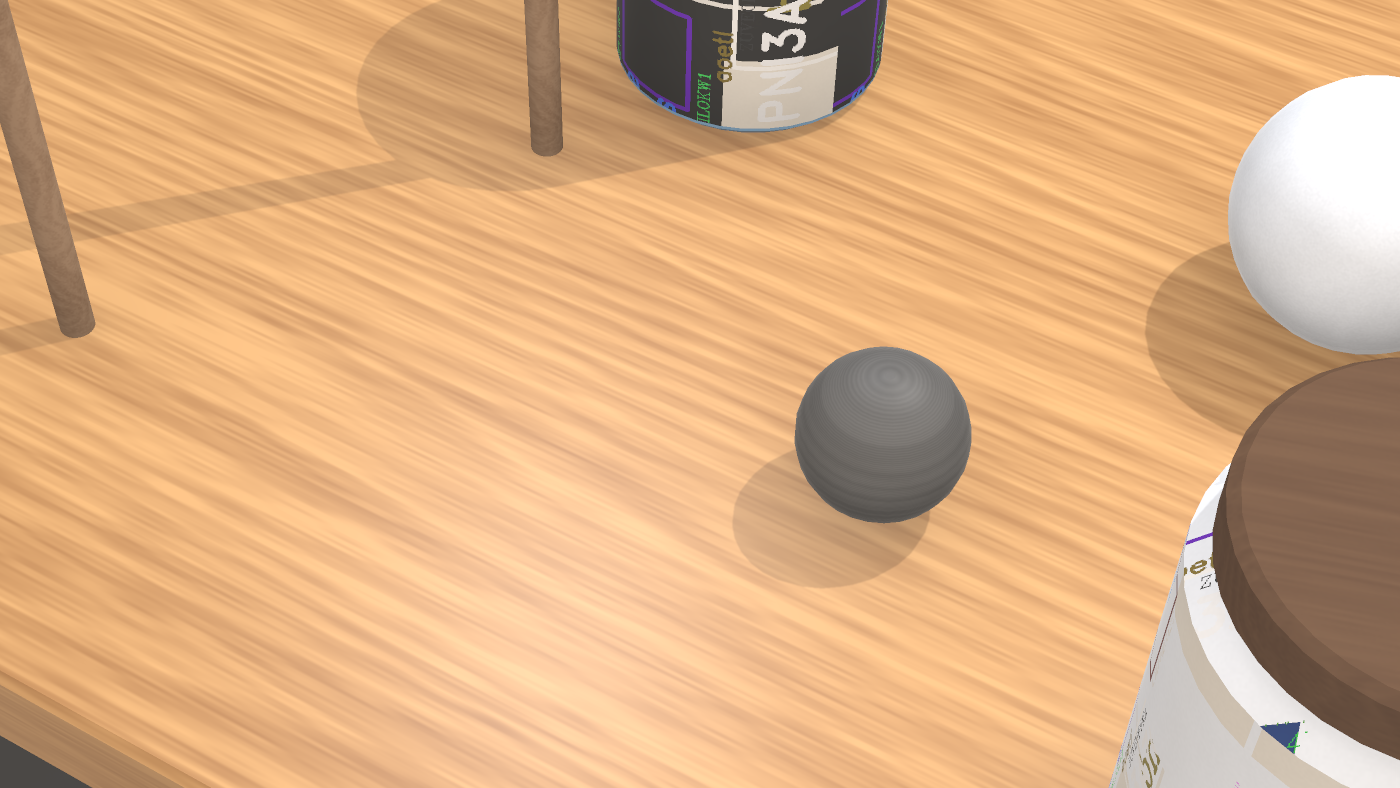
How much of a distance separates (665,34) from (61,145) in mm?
163

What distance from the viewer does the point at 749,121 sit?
577 mm

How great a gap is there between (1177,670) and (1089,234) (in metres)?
0.22

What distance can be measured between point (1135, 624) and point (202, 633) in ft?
0.67

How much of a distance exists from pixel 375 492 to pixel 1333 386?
231 mm

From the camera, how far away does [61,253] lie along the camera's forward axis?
0.51 metres

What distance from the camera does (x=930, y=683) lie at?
46.9 centimetres

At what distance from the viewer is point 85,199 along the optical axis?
1.847ft

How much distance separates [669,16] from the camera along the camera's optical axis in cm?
56.1

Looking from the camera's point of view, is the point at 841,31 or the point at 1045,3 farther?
the point at 1045,3

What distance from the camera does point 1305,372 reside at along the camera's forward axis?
53.2cm

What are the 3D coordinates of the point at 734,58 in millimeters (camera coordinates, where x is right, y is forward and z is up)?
(9, 562, 87)

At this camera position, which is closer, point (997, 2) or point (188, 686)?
point (188, 686)

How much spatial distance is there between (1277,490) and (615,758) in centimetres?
16.8

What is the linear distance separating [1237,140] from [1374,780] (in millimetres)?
292

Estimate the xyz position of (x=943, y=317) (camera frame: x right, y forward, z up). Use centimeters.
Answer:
(6.1, 54.2, 1.9)

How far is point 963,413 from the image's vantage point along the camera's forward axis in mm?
481

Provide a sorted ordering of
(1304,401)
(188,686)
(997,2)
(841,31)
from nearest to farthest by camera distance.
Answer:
(1304,401) → (188,686) → (841,31) → (997,2)

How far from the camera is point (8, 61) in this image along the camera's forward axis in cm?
46.6

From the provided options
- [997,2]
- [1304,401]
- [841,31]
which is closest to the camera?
[1304,401]

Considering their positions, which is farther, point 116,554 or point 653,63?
point 653,63

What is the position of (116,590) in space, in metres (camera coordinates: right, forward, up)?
(-0.129, 0.481, -0.044)

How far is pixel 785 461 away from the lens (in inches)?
20.06
